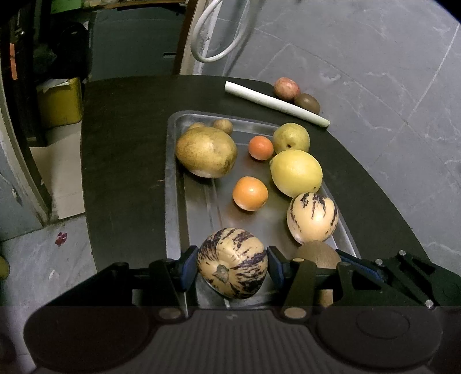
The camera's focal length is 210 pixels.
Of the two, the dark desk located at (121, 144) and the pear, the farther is the pear.
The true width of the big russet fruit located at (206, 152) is six centimetres.
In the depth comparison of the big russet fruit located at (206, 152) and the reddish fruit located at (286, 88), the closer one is the big russet fruit.
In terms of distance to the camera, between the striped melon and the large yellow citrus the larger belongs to the large yellow citrus.
